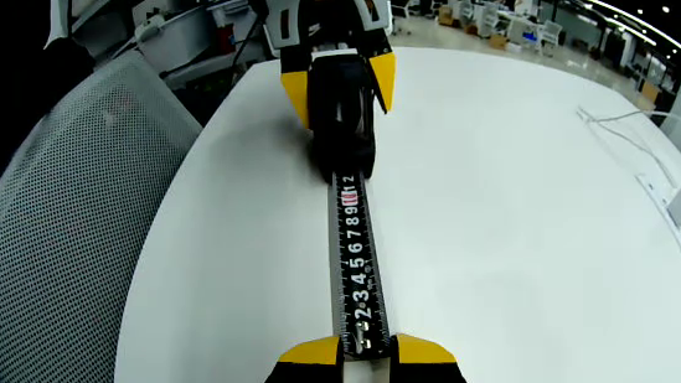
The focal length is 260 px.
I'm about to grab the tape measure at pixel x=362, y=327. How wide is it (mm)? About 21 millimetres
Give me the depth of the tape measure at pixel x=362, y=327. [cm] About 11.8 centimetres
